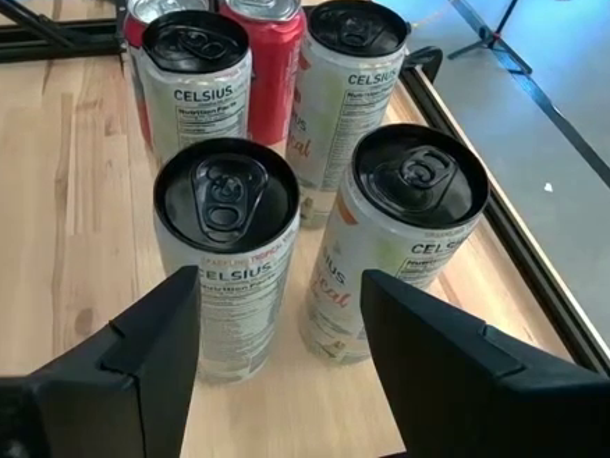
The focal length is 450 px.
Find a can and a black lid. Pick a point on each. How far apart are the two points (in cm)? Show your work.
Can: at (224, 191), depth ≈ 16.9 cm
Black lid: at (194, 39), depth ≈ 22.6 cm
Gap across the image ≈ 8.1 cm
Depth gap = 22.6 - 16.9 = 5.7 cm
Total distance = √(gap across the image² + depth gap²) = √(8.1² + 5.7²) = 9.9 cm
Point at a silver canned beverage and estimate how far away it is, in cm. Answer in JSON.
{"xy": [414, 191], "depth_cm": 17.4}
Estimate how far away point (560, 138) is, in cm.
190.6
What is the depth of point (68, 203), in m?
0.53
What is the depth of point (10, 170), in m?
0.56
